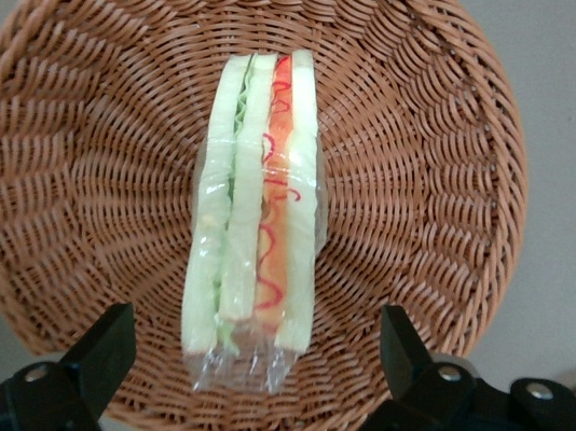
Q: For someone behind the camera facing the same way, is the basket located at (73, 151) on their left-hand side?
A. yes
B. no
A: A.
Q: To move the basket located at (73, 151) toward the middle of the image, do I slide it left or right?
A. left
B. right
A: B.
